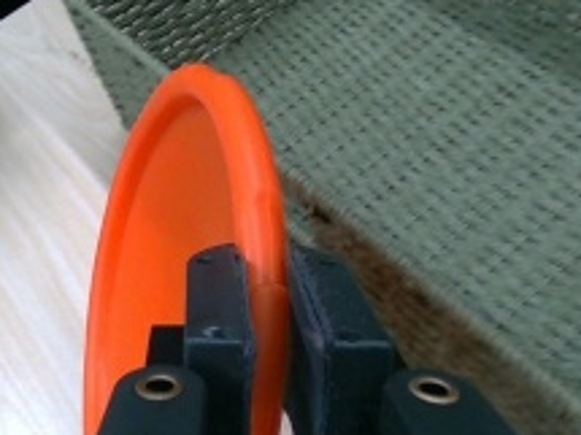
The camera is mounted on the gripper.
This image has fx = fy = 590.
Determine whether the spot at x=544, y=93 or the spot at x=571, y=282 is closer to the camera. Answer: The spot at x=571, y=282.
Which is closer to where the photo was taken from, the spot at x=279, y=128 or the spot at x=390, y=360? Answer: The spot at x=390, y=360.
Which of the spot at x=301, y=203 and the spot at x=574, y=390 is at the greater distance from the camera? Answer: The spot at x=574, y=390.
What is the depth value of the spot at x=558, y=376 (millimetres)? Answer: 304 millimetres.
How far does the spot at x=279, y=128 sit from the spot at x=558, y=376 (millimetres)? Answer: 229 millimetres.
